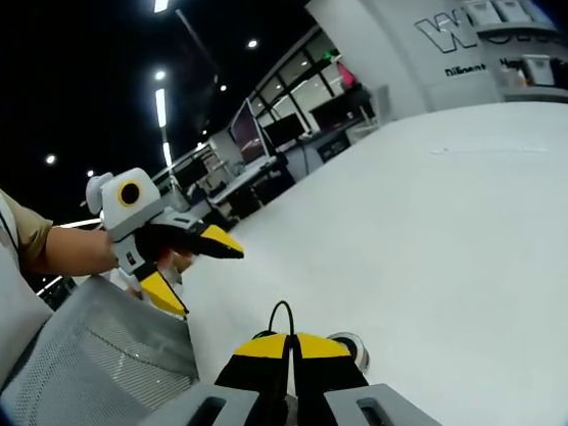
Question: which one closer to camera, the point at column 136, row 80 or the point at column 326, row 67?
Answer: That would be the point at column 136, row 80.

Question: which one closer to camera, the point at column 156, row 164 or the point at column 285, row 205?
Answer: That would be the point at column 285, row 205.

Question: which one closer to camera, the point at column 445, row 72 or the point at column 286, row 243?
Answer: That would be the point at column 286, row 243.

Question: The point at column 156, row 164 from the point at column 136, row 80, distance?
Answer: Straight line: 2.67 meters.

